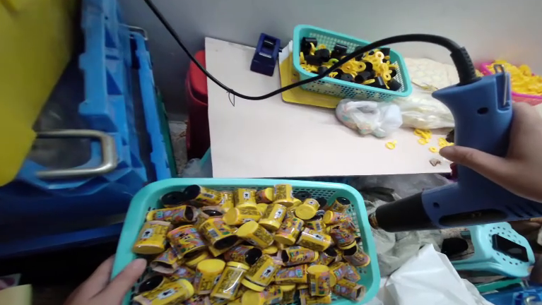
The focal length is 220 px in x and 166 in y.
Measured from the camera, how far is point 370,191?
0.740m

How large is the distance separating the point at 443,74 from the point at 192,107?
2.908 ft

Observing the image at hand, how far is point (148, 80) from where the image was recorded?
23.89 inches

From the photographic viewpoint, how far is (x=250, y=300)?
258mm

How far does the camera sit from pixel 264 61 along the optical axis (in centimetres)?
70.2

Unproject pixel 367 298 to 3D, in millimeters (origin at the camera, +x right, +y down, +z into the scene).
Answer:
(145, 302, 274)

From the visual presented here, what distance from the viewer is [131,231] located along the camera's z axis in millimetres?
301

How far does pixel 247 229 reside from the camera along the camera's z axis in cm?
29.3

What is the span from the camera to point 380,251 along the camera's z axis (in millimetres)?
467

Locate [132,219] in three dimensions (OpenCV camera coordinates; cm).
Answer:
(-16.7, 11.5, 30.9)

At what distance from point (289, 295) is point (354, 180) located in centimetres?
62.2

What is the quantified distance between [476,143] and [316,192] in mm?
287

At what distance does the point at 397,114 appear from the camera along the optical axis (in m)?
0.632

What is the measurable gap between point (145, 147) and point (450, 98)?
1.652 ft

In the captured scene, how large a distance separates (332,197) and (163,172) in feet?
1.036

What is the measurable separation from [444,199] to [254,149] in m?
0.430

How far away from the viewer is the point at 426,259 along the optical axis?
50.4cm

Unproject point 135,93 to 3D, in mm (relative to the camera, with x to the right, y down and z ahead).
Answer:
(-269, -152, 588)
